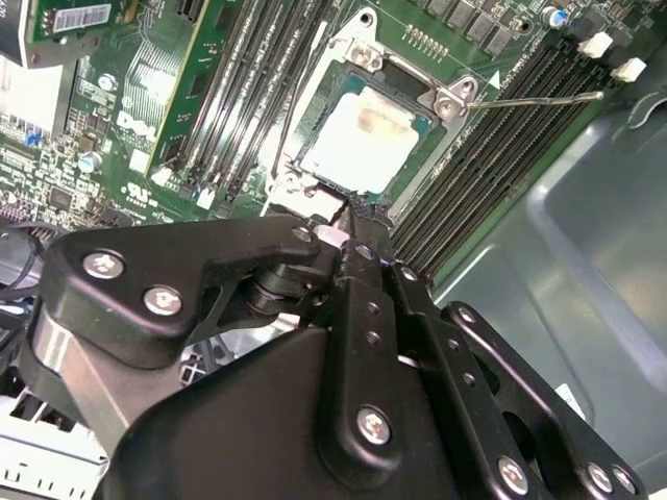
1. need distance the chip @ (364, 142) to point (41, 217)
roughly 19.2 centimetres
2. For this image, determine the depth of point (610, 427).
roughly 13.5 centimetres
